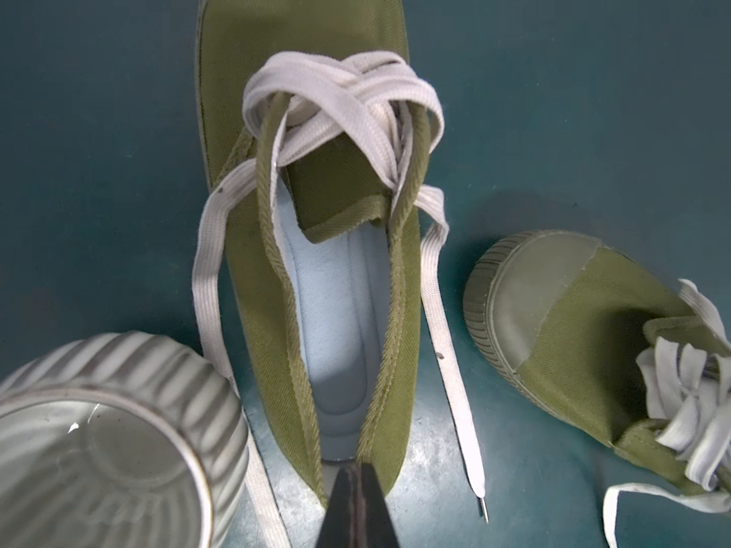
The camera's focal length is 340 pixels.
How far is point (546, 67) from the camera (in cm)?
21.8
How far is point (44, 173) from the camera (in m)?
0.159
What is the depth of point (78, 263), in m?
0.164
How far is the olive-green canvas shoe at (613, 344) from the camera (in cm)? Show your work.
Physical size ≈ 17.0 cm
Edges: (542, 231), (719, 512)
Apparent size = √((719 - 542)² + (512 - 231)²) = 332 px
Depth = focal length · physical size / apparent size = 340 · 17.0 / 332 = 17.4 cm
